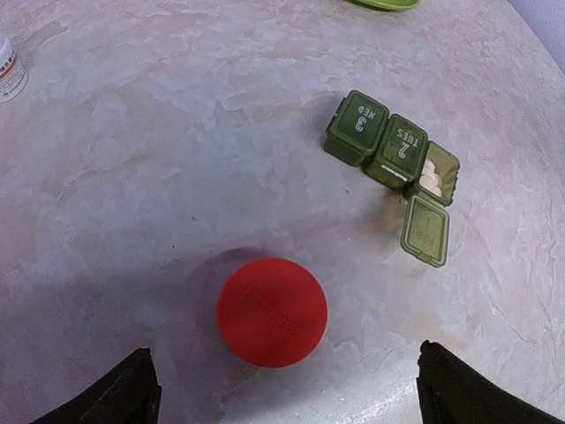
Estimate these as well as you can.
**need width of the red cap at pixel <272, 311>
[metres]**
0.051

